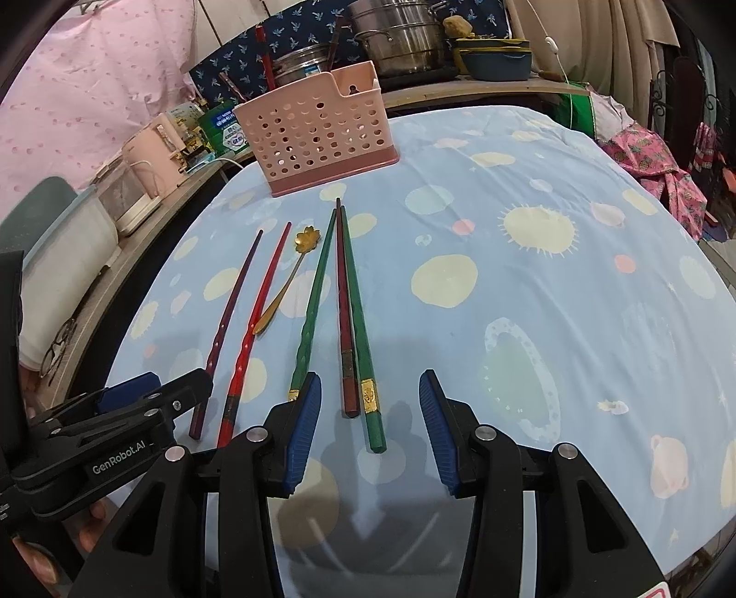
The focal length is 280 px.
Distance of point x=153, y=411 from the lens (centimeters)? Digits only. 8.5
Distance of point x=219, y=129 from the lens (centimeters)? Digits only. 65.0
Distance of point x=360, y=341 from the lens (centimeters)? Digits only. 17.1
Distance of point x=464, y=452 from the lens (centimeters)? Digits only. 7.1
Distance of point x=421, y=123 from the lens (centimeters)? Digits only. 42.8
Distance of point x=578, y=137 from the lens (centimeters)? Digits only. 28.3
